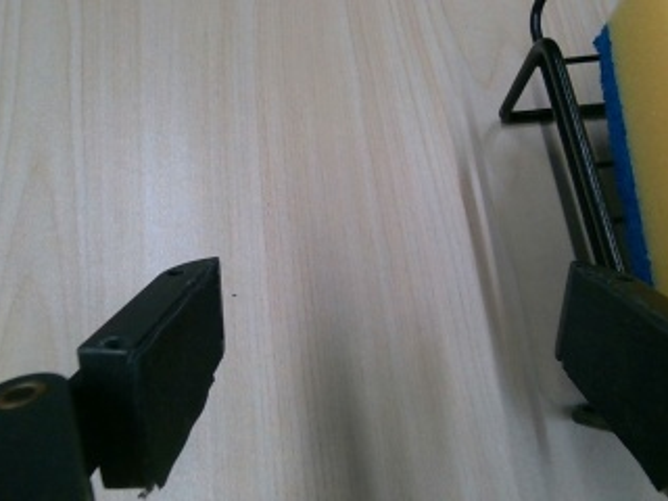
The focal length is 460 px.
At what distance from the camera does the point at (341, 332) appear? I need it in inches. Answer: about 5.9 in
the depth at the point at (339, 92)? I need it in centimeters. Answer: about 17.2 cm
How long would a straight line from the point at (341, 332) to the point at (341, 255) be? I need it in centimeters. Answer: about 2.6 cm
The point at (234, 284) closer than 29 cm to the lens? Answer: yes
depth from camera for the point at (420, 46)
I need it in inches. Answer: about 7.0 in
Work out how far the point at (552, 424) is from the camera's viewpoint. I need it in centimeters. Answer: about 14.1 cm
